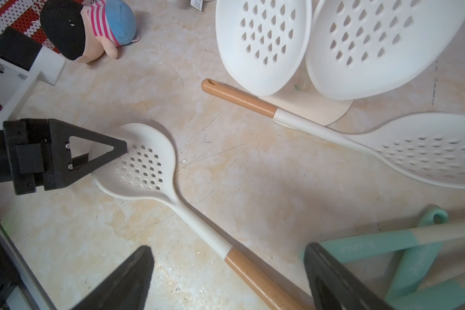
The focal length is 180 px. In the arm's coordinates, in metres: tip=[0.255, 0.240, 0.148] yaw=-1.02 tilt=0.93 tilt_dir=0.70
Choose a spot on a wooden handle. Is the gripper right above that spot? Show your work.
Wooden handle: pixel (259, 282)
Where the gripper would land: (250, 254)
Gap right in the picture: about 0.010 m
Gap up in the picture: about -0.025 m
Picture right, in the arm's axes = (cos(yaw), sin(yaw)) = (cos(-1.02), sin(-1.02)) = (0.523, -0.852)
Picture up, in the arm's axes = (-sin(yaw), cos(yaw)) = (0.852, 0.523)
Move = gap right * picture right + gap up * picture up = 0.010 * (0.523, -0.852) + (-0.025) * (0.852, 0.523) = (-0.016, -0.022) m
New position = tip + move = (0.255, 0.240) + (-0.016, -0.022) = (0.239, 0.218) m
Distance to move = sqrt((-0.016)^2 + (-0.022)^2) = 0.027 m
Lined up (within 0.02 m)? 0.027 >= 0.02, so no
